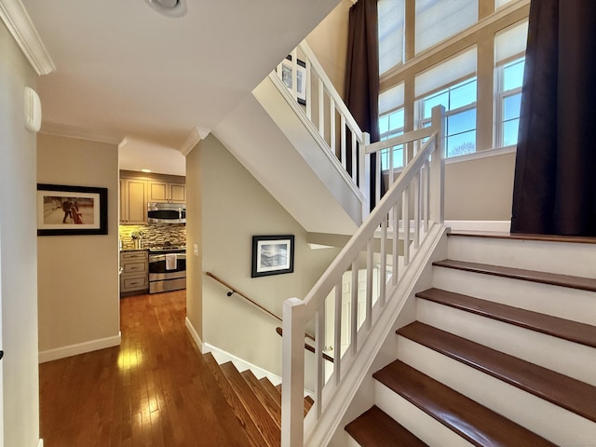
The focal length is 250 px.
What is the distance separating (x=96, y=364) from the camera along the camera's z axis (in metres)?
2.43

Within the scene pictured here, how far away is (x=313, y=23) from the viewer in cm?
118

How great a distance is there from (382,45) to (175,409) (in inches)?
197

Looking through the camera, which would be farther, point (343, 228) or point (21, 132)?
point (343, 228)

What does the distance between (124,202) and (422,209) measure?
16.9 feet

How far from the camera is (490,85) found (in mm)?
2631

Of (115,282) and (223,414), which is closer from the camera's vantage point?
(223,414)

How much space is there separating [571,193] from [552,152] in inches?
14.2

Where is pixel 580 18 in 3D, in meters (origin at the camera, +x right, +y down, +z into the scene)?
(2.00, -1.45, 1.78)

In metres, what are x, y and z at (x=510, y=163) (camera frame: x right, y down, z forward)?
(2.10, -0.59, 2.47)

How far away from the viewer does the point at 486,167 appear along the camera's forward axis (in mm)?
2648

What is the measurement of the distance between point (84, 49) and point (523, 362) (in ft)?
8.67

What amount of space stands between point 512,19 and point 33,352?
4.67 metres

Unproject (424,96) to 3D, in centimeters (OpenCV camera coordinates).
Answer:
(162, -163, 323)

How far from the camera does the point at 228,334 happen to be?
284 cm

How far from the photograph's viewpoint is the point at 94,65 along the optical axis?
1.48m

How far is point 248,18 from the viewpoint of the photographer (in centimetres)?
111

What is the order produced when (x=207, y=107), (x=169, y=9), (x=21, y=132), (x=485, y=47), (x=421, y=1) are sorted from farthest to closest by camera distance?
(x=421, y=1) → (x=485, y=47) → (x=207, y=107) → (x=21, y=132) → (x=169, y=9)

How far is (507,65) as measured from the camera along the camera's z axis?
2.56m

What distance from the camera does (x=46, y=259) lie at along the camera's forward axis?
247cm

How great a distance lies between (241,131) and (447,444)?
97.4 inches

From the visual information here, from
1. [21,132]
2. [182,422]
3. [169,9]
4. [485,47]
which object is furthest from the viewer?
[485,47]

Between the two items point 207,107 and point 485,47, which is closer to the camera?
point 207,107
